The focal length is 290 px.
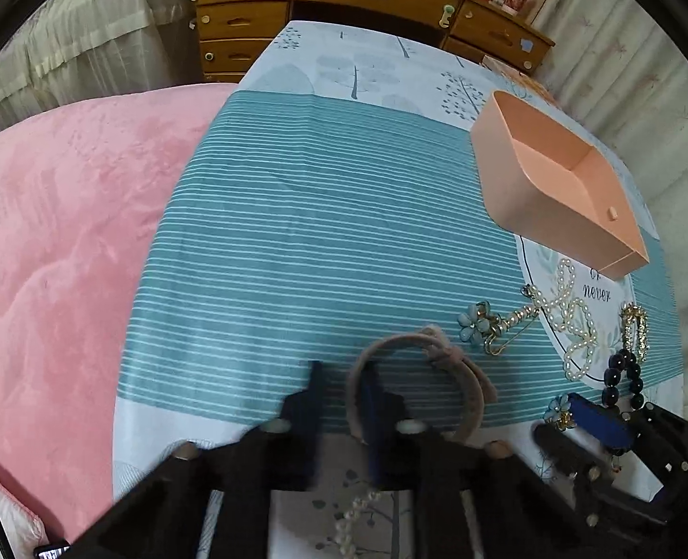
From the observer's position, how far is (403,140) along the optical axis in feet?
0.64

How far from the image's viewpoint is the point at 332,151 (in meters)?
0.18

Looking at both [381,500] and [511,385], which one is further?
[511,385]

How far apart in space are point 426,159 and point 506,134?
6.2 centimetres

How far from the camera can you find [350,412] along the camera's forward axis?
0.12m

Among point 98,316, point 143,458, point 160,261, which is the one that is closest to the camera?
point 143,458

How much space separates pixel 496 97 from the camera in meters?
0.19

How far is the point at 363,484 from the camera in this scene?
0.361 feet

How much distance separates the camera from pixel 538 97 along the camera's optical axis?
0.32 meters

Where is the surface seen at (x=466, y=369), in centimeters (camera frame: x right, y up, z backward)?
(5.9, -4.2, -12.6)

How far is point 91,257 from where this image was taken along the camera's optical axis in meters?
0.24

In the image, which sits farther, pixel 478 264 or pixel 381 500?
pixel 478 264

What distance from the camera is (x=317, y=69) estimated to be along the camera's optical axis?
218mm

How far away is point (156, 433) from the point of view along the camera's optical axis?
10.2 cm

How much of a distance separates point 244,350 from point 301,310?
3.3cm

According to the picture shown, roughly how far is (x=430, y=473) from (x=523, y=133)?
0.968 feet

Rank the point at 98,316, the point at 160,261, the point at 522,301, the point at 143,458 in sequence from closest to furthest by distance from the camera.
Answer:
the point at 143,458
the point at 160,261
the point at 522,301
the point at 98,316

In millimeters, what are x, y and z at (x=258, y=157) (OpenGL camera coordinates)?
(-53, 77, -167)

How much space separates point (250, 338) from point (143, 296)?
0.209ft

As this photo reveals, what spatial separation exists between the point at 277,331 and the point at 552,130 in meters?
0.30

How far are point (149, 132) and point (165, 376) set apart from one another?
383 mm

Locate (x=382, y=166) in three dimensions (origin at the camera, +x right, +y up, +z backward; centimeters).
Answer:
(2.5, 7.4, -17.9)

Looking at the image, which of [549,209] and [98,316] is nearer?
[549,209]
